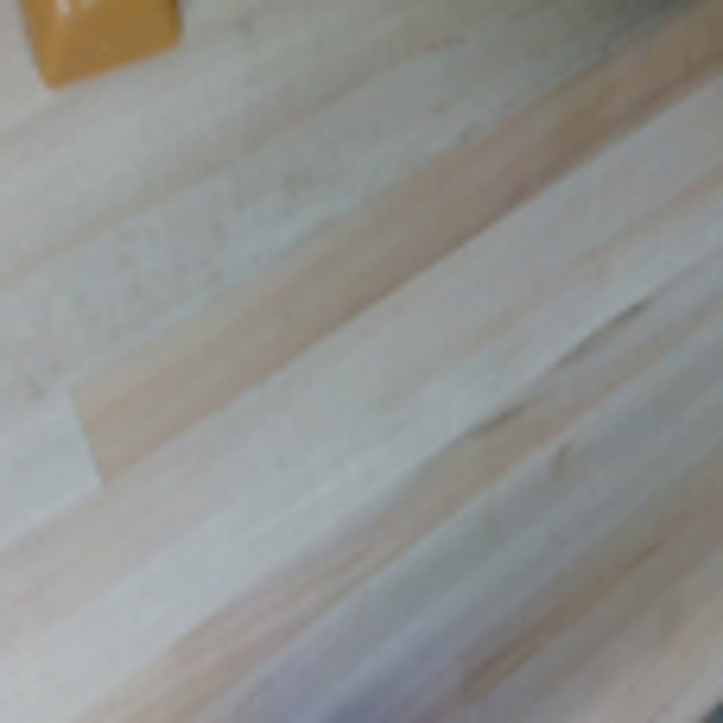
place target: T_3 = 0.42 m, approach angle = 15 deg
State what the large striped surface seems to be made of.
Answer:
Wood, or a wood-look laminate
Tell me if the yellow block at (104, 9) is nearer to the camera than 20 centimetres.
Answer:
No
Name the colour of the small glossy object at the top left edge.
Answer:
Yellow-orange
Tell me the depth offset from the spot at pixel (136, 326) to the spot at pixel (478, 371). (in centimetres) No need to be exact. Tell me briefly.
Answer:
Just about 9 centimetres.
Checking: how far is the spot at pixel (104, 345) from the yellow block at (104, 9), in centimetres? No need to be exact. Tell me briefly.
Answer:
It's about 10 centimetres.
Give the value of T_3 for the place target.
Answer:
0.42 m
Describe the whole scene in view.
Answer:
A pale, wood-grained surface made of long strips fills nearly all of the slightly blurry view, with its strips running diagonally. Part of a small, glossy object shows at the top left edge, and a small dark patch shows at the bottom right corner.
